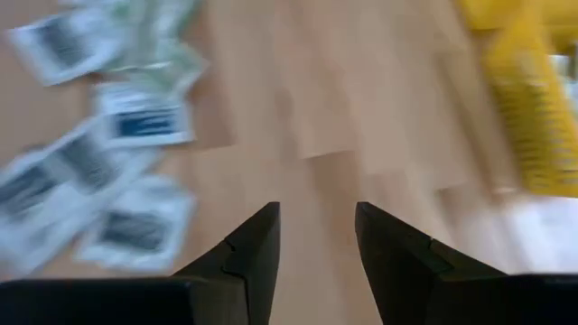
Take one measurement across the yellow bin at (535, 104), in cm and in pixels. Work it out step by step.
Real size ≈ 13.8 cm
Opposite edges: (508, 24), (562, 195)
Size in pixels = √((562 − 508)² + (195 − 24)²) = 179 px
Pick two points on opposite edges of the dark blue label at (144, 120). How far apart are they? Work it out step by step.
Real size ≈ 1.6 cm
Opposite edges: (144, 111), (146, 135)
Size in pixels = √((146 − 144)² + (135 − 111)²) = 24 px
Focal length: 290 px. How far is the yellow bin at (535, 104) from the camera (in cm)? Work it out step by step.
Depth = focal length × real size ÷ size in pixels = 290 × 13.8 ÷ 179 = 22.4 cm
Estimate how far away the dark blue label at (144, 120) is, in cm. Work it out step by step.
Depth = focal length × real size ÷ size in pixels = 290 × 1.6 ÷ 24 = 19.3 cm
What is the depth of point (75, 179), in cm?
17.0
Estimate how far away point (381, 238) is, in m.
0.081
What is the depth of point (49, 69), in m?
0.183
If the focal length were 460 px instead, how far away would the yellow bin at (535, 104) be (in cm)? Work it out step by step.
Depth = focal length × real size ÷ size in pixels = 460 × 13.8 ÷ 179 = 35.5 cm
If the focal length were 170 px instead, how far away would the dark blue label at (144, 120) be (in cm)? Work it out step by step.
Depth = focal length × real size ÷ size in pixels = 170 × 1.6 ÷ 24 = 11.3 cm
